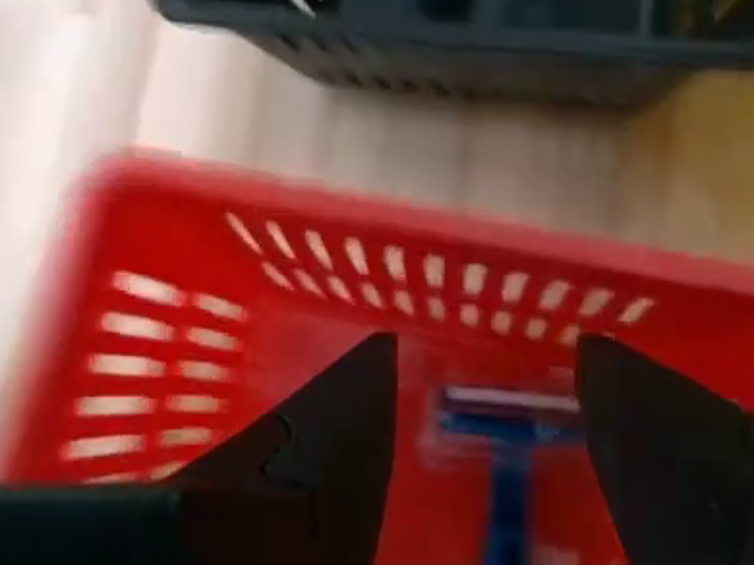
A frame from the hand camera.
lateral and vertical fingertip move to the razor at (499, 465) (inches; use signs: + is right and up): [0.2, -1.4]
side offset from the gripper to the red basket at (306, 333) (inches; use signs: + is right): -1.6
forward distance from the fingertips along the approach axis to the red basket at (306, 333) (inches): 1.5
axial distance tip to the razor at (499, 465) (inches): 0.8
